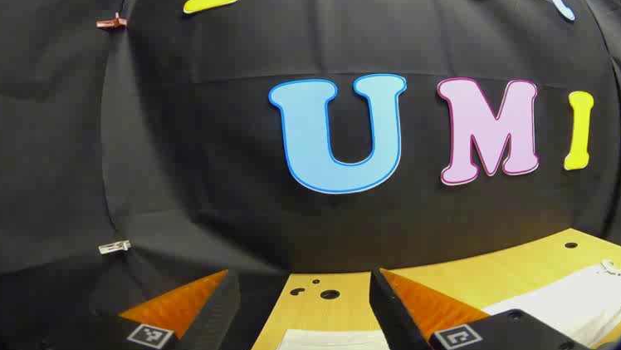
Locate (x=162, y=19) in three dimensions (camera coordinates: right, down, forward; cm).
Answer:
(-45.7, -52.8, 58.5)

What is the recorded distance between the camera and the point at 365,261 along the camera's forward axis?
2.474ft

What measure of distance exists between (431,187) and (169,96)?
771mm

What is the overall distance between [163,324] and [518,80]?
857 millimetres

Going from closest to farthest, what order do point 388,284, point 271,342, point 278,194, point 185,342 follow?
point 185,342, point 388,284, point 271,342, point 278,194

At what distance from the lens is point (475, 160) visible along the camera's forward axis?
60.8cm

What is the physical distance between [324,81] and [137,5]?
742mm

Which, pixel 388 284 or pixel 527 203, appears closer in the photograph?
pixel 388 284

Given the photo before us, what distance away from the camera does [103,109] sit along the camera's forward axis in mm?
618

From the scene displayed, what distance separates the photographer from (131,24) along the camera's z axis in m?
0.595

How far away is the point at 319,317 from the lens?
593 mm

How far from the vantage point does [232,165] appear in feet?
2.253

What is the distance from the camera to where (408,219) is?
692mm

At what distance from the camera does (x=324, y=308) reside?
63.9cm

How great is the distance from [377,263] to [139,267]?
0.756m

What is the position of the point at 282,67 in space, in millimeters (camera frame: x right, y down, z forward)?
(-68, -296, 598)

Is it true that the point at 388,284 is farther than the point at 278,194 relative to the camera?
No

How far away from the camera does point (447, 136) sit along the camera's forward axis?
60.3cm

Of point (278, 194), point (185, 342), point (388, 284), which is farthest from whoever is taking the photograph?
point (278, 194)

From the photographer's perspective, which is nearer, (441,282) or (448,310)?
(448,310)

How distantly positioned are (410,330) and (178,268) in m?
0.813

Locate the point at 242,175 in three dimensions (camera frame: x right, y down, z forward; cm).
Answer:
(-18.2, 0.4, 69.1)

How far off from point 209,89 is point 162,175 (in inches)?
12.40
